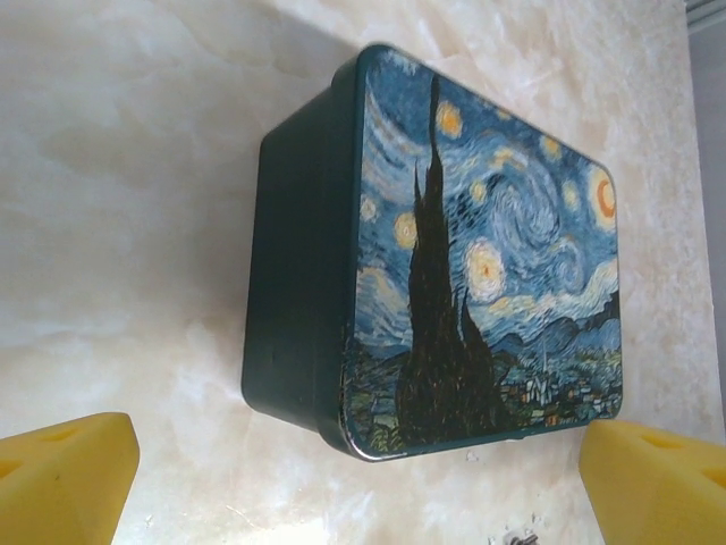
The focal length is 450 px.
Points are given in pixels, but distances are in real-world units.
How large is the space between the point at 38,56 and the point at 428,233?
0.475 feet

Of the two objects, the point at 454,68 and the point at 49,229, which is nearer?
the point at 49,229

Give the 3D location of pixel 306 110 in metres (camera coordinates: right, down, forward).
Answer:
(-0.018, -0.062, 0.166)

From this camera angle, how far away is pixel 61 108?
15.2cm

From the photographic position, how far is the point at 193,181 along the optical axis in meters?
0.178

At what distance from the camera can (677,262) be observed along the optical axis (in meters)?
0.498

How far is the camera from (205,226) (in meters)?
0.179

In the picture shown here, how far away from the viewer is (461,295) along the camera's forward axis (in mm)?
155

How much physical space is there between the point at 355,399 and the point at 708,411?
0.582 meters

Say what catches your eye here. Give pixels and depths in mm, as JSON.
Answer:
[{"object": "box", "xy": [477, 261], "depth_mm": 162}]

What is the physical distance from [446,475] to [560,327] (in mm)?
112

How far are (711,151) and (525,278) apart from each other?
666 millimetres

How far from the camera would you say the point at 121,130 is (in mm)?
163

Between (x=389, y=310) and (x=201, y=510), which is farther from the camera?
(x=201, y=510)

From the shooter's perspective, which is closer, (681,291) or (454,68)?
(454,68)

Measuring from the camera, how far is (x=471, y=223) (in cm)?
16.2

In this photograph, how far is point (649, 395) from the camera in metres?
0.422

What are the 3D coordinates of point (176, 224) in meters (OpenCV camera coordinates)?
(-0.069, -0.020, 0.172)
